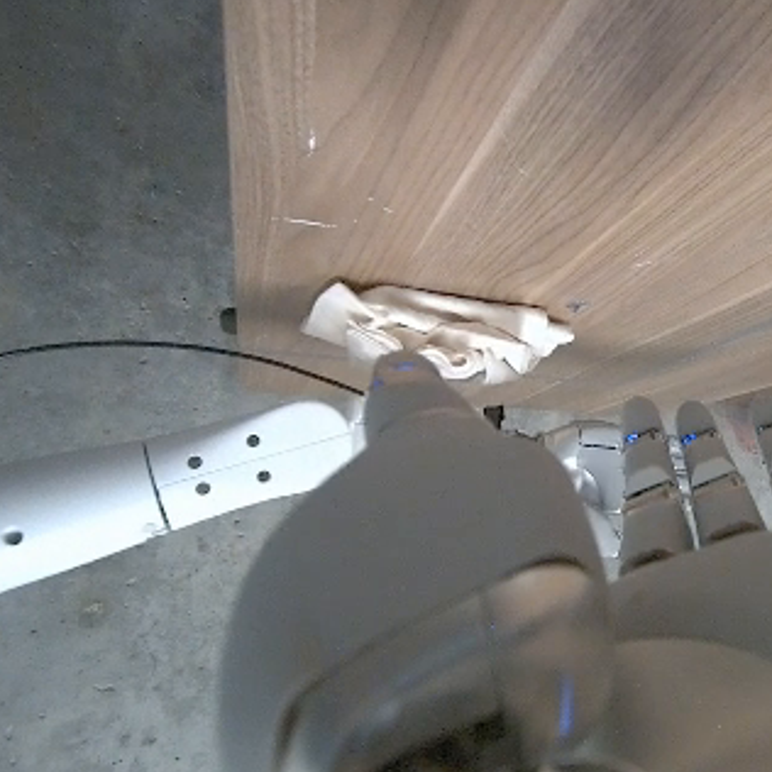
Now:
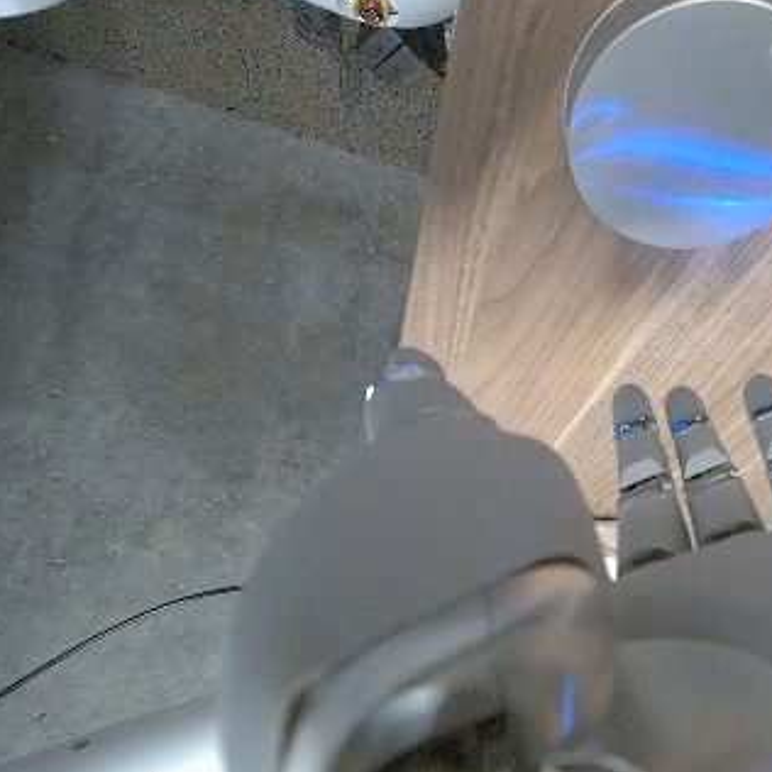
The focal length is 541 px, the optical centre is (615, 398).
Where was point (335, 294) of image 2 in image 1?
[181, 6]
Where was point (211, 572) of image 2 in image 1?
[63, 333]
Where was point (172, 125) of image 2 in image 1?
out of view
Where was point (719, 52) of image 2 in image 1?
out of view
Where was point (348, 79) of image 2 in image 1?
out of view
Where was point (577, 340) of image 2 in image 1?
[457, 65]
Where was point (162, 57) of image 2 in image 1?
out of view
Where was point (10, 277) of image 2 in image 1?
out of view
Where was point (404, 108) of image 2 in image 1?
out of view
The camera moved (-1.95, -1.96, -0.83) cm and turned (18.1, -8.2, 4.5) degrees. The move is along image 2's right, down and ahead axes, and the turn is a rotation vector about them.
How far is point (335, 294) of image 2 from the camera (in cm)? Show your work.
Same point in image 1: (181, 6)
Lens distortion: small, but non-square pixels can throw off triangulation
Estimated depth ≈ 103.4 cm
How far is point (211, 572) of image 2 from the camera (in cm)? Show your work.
Same point in image 1: (63, 333)
Lens distortion: small, but non-square pixels can throw off triangulation
Estimated depth ≈ 79.3 cm
